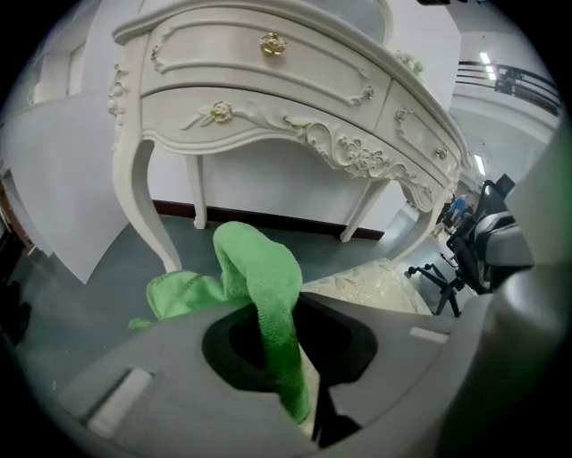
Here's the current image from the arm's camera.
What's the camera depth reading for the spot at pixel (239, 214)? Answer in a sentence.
Along the camera's viewing axis, the spot at pixel (239, 214) is 78.5 centimeters out.

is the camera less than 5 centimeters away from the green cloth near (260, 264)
No

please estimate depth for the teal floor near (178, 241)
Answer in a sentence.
Along the camera's viewing axis, the teal floor near (178, 241) is 62.2 centimeters out.

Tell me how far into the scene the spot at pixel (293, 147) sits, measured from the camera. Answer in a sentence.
By my estimate, the spot at pixel (293, 147) is 59.3 centimeters from the camera.

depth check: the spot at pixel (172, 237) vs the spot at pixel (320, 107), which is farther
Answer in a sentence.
Comparing the spot at pixel (172, 237) with the spot at pixel (320, 107), the object at greater depth is the spot at pixel (172, 237).

